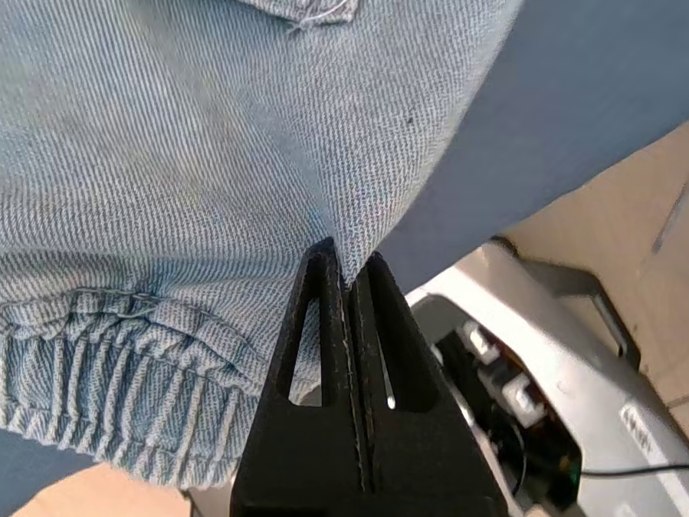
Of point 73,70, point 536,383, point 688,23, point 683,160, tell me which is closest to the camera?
point 73,70

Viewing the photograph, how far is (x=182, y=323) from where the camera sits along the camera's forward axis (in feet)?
0.440

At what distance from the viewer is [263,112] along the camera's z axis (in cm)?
13.0

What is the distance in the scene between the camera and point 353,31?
127 mm

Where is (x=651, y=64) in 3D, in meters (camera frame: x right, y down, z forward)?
(0.115, -0.073, 0.200)

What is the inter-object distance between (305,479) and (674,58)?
8.51 inches

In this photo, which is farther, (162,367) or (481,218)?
(481,218)

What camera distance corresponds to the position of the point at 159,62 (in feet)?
0.393

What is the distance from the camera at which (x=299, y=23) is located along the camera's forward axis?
12.7cm

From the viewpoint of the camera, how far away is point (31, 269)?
11.9 centimetres

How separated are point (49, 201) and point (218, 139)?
4.5 cm

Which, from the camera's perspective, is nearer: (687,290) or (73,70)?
(73,70)

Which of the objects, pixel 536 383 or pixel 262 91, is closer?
pixel 262 91

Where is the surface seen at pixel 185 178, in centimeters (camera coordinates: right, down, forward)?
(-4.1, -2.1, 12.7)

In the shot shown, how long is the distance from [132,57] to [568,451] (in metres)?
0.704

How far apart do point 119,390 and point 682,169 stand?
3.426 feet

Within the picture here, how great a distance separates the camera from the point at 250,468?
0.072 m

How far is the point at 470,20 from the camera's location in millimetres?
121

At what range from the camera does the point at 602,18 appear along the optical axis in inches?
7.11

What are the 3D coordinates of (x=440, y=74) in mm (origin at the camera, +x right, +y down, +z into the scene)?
(23, -44, 123)

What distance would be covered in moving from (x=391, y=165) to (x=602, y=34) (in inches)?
4.50

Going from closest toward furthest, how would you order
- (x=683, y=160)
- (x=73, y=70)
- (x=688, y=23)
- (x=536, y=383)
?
(x=73, y=70)
(x=688, y=23)
(x=536, y=383)
(x=683, y=160)

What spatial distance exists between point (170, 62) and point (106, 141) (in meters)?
0.025
